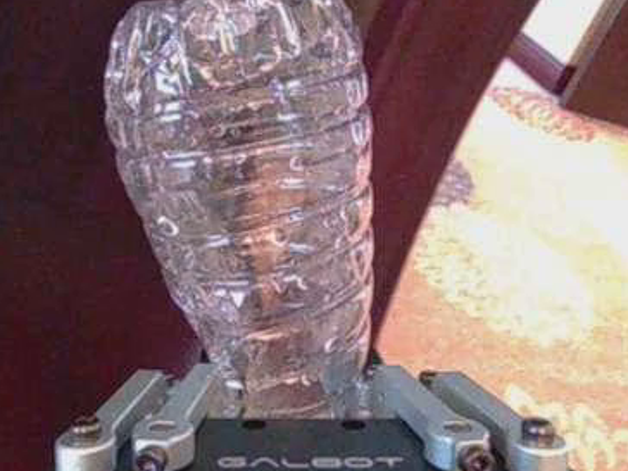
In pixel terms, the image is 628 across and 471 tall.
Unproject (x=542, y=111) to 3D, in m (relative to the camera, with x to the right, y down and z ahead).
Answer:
(0.624, -0.343, 1.895)

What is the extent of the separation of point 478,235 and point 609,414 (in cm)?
38.0

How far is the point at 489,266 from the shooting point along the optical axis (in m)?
1.124

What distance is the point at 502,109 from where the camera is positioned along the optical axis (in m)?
1.789

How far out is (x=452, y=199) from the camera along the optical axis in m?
1.284

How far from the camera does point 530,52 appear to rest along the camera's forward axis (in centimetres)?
210.6

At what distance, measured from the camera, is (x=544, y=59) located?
205.4cm

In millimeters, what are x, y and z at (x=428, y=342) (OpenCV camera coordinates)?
(150, 140, 917)

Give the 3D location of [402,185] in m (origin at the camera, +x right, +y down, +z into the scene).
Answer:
(0.052, -0.030, 0.407)

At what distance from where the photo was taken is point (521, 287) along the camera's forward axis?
110.6 centimetres

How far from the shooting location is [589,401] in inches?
36.45

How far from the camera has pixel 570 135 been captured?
70.86 inches

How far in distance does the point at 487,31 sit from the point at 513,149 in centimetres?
129.3

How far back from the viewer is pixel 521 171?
1498 mm

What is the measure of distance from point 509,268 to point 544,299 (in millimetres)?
77
